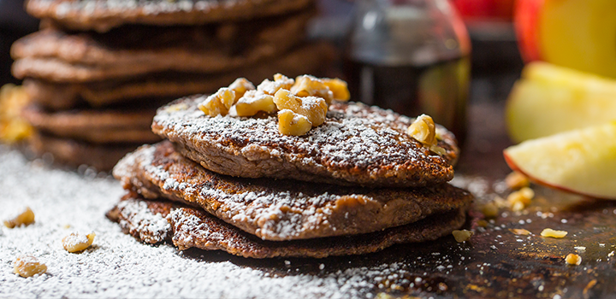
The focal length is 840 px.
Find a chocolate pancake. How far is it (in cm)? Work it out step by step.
Position in the image: (253, 246)
Opposite edges: (107, 215), (456, 228)
Span in pixels = sqrt((456 - 107)^2 + (228 - 215)^2) = 349 px
Real span: about 10.3 cm
Distance = focal length * real span / span in pixels = 840 * 10.3 / 349 = 24.8 cm
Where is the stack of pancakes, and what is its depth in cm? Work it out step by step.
Position in the image: (287, 183)
Opposite edges: (113, 172), (470, 196)
Span in pixels = sqrt((470 - 113)^2 + (196 - 172)^2) = 358 px
Real span: about 10.4 cm
Distance = focal length * real span / span in pixels = 840 * 10.4 / 358 = 24.4 cm
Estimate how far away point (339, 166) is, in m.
0.235
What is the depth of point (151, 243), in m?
0.256
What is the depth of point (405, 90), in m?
0.344
